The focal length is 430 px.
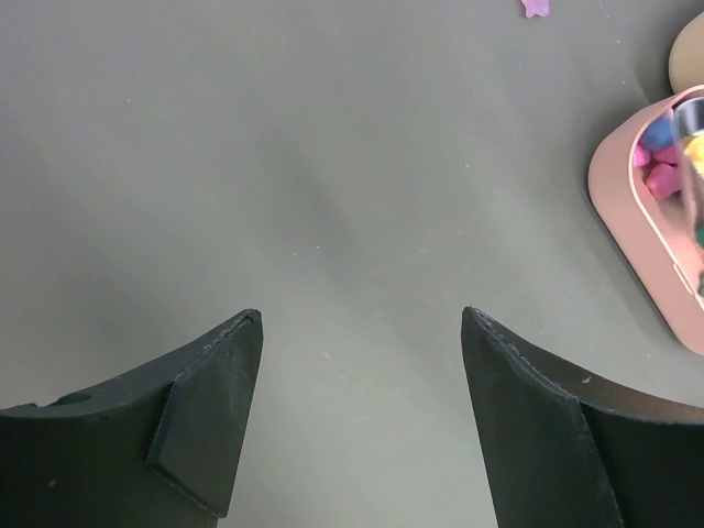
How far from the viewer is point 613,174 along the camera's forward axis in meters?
0.267

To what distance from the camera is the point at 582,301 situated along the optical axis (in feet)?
0.979

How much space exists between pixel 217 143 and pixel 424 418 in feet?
0.699

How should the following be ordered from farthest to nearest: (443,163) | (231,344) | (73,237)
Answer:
(443,163) → (73,237) → (231,344)

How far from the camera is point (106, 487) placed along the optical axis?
0.206 feet

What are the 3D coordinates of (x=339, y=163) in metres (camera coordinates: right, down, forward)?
(-0.011, -0.062, 0.262)

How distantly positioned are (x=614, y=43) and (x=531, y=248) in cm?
15.5

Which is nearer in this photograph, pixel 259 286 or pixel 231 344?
pixel 231 344

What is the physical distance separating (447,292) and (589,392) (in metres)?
0.202

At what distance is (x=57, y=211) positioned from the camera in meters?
0.233

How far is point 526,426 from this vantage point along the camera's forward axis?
0.294ft

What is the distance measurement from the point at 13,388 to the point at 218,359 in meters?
0.204

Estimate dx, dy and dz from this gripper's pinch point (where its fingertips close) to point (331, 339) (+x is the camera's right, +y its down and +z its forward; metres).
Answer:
(-0.017, 0.027, 0.116)

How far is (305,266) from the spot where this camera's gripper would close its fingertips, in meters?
0.117

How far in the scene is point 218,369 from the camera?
105mm

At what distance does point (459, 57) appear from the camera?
274 millimetres

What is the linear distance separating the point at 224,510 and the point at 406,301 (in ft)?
0.588

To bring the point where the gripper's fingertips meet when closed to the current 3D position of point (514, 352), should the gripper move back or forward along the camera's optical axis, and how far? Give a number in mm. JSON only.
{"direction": "back", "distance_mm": 48}

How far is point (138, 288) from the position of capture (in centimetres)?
24.2

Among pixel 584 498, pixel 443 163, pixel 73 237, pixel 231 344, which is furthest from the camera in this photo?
pixel 443 163

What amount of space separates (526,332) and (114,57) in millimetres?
302

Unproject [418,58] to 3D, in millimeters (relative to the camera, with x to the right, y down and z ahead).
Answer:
(38, -129, 269)

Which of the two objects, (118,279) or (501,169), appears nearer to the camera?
(118,279)

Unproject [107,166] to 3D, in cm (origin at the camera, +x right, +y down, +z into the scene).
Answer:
(-13.9, -5.5, 23.7)

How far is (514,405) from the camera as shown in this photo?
0.096 meters

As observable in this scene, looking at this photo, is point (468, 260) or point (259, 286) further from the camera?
point (468, 260)

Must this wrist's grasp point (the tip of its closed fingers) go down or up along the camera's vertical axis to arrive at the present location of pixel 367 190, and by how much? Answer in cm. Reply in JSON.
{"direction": "up", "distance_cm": 6.5}
